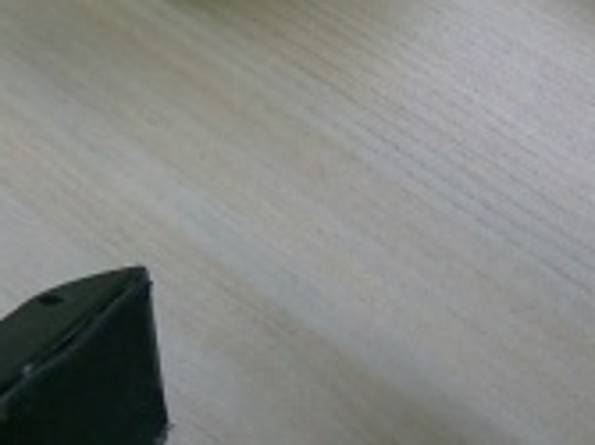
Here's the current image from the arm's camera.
**If you stretched a string from pixel (x=461, y=375) straight to pixel (x=1, y=8), how long would it be? Answer in mm. Return JSON.**
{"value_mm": 112}

**More than 170mm between the camera and pixel (x=461, y=439)? Return JSON.**
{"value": false}

**does pixel (x=40, y=414) exceed 200mm in distance from the camera
Return JSON.**
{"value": false}

**How far is pixel (x=208, y=137) from where the picture was taken? Answer in mm. Return JSON.**
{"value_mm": 144}

**Tell me if pixel (x=1, y=8) is nearer to the camera than 90mm. Return JSON.**
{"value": false}

**What's the distance to pixel (x=578, y=72) from the camera position? Answer in mm. Return JSON.**
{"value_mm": 132}

